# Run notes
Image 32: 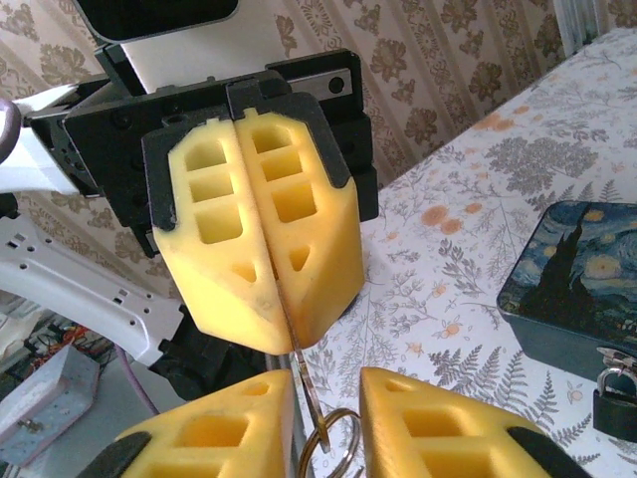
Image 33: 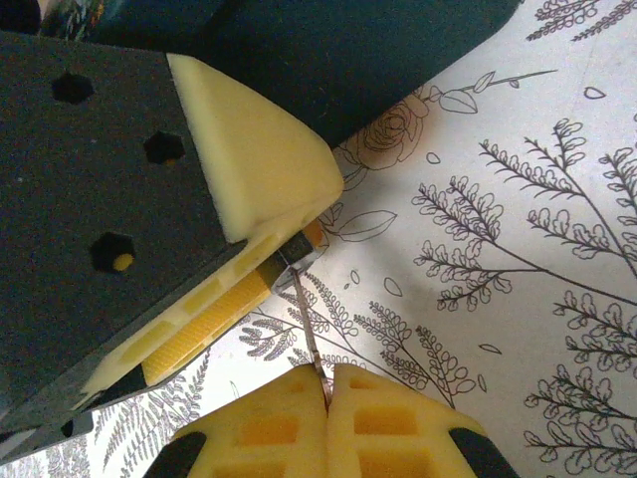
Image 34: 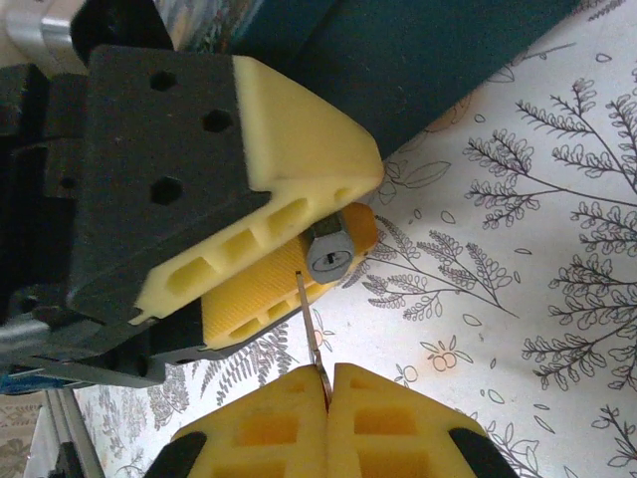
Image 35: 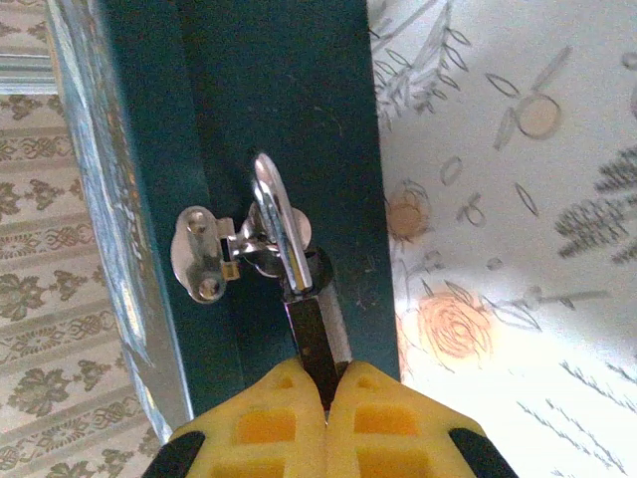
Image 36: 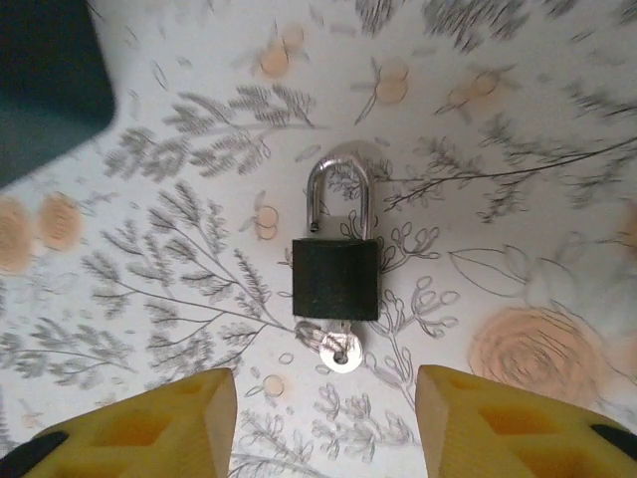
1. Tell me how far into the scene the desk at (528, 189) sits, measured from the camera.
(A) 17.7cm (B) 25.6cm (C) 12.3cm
C
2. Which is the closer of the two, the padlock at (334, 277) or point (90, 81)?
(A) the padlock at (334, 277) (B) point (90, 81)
A
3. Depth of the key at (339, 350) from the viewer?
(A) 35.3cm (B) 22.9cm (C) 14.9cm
C
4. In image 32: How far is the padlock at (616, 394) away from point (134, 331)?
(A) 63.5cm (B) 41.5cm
B
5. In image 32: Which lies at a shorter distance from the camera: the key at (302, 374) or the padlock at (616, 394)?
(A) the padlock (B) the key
B
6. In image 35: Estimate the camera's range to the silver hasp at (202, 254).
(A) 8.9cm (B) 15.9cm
A
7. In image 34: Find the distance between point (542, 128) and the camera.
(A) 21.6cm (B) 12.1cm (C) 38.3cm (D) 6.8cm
B
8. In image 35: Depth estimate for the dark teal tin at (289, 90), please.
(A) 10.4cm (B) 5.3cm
A
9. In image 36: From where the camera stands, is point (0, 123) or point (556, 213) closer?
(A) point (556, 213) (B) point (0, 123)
A
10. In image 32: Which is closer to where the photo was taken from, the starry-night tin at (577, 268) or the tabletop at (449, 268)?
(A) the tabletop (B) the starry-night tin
B
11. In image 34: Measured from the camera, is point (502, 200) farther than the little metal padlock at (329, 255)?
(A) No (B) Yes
B
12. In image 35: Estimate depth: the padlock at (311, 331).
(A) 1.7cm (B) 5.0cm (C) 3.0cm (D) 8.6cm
D
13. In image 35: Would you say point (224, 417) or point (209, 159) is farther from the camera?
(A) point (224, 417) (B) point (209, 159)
B
